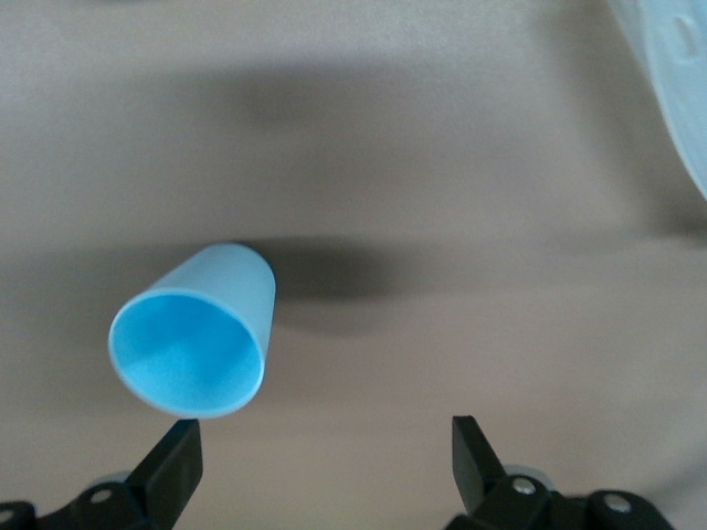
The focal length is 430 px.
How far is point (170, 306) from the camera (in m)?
0.25
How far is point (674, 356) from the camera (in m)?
0.30
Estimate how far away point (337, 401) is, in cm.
32.3
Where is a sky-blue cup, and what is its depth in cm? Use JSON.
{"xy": [188, 342], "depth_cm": 25.3}
